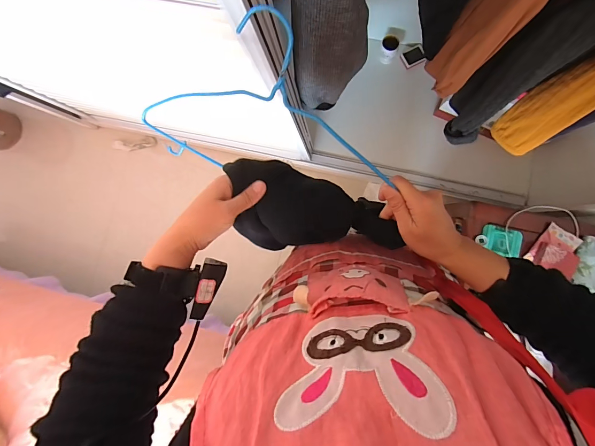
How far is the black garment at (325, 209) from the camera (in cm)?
42.3
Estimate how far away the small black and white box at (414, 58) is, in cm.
132.5
